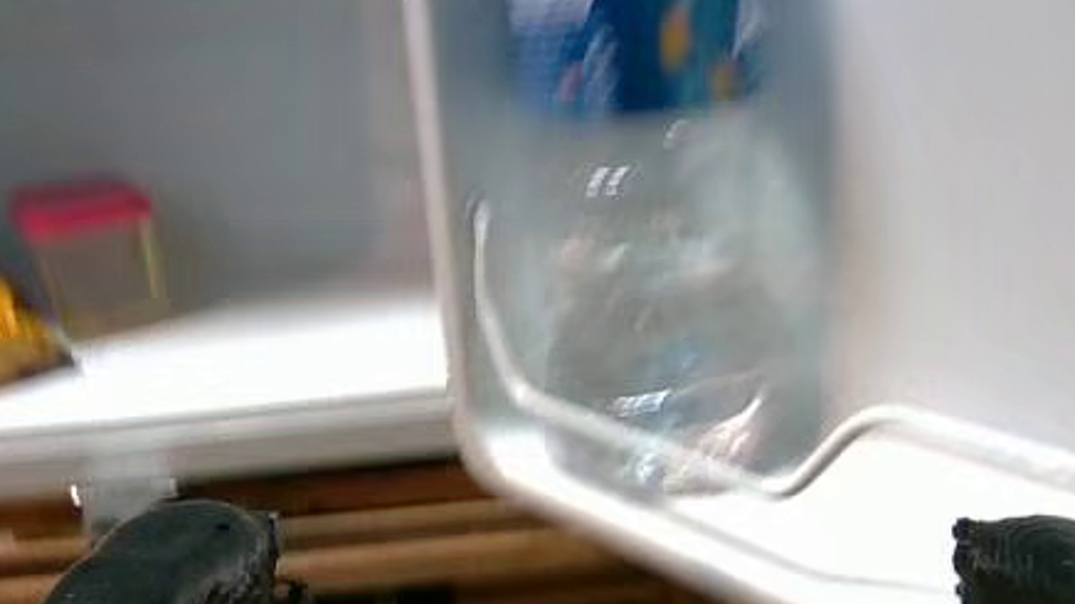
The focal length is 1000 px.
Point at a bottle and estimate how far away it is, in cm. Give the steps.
Position in the image: (662, 215)
Endpoints: (529, 180), (791, 175)
Size in pixels = √((791 − 529)² + (180 − 175)²) = 262 px
Physical size ≈ 6.4 cm
Distance = focal length × physical size ÷ size in pixels = 1000 × 6.4 ÷ 262 = 24.4 cm
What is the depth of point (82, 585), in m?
0.074
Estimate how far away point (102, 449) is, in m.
0.432
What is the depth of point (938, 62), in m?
0.224
